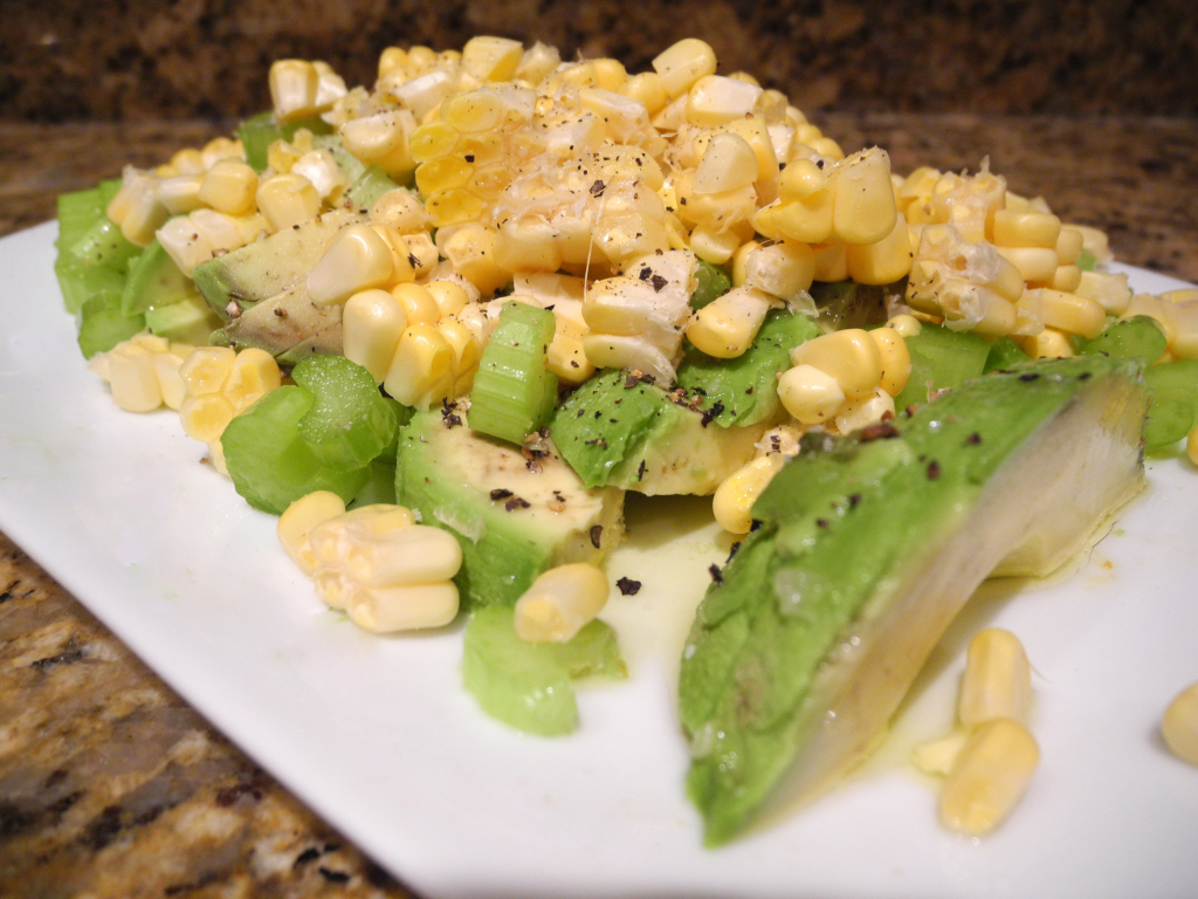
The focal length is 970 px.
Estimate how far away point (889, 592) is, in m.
0.101
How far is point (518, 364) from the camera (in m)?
0.142
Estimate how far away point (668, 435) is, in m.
0.103
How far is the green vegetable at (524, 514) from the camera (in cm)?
11.9
